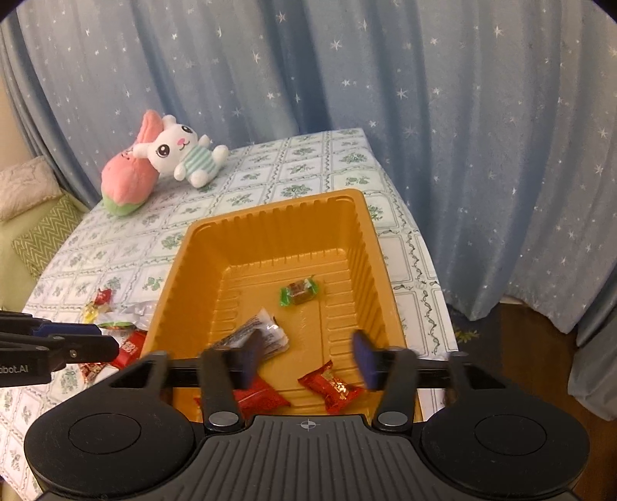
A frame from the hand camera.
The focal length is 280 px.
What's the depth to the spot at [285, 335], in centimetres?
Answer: 25.8 cm
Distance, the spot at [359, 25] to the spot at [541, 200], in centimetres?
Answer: 73.4 cm
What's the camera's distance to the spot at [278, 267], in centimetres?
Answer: 34.9 cm
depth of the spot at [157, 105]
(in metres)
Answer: 0.782 m
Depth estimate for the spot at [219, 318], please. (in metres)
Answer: 0.311 m
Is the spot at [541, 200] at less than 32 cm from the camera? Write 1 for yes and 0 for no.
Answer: 0
